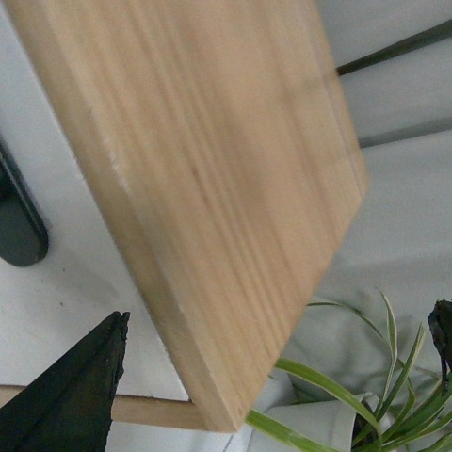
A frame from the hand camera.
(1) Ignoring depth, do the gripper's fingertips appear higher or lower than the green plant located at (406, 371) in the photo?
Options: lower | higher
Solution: higher
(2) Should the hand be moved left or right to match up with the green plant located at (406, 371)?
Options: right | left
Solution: right
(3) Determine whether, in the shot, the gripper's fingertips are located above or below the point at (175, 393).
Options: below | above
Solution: above
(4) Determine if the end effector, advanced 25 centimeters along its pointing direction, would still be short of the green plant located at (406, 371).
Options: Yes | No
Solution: No
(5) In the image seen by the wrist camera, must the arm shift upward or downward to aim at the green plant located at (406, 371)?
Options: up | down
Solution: down
